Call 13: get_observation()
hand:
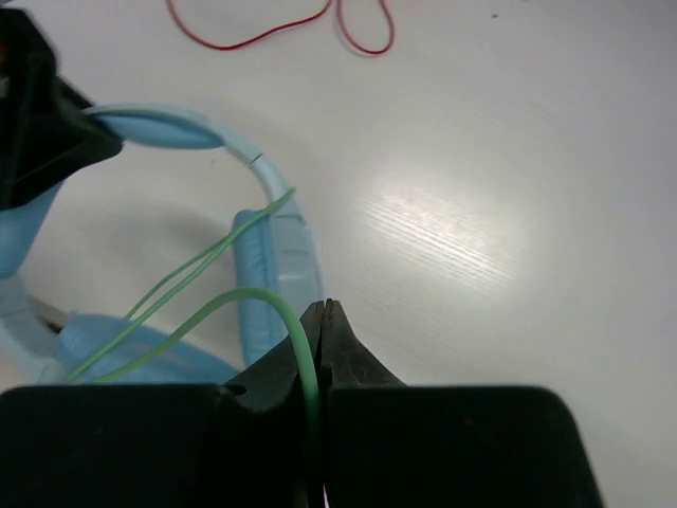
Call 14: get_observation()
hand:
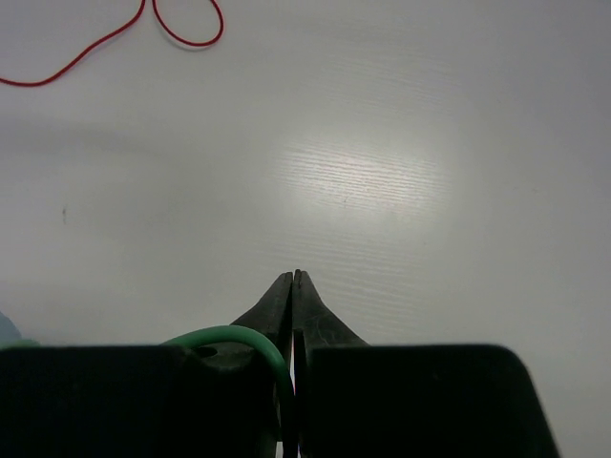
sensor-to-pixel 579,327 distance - 14 inches.
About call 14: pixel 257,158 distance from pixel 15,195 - 8 inches.
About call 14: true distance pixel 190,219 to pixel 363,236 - 6 inches.
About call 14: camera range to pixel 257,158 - 13 inches.
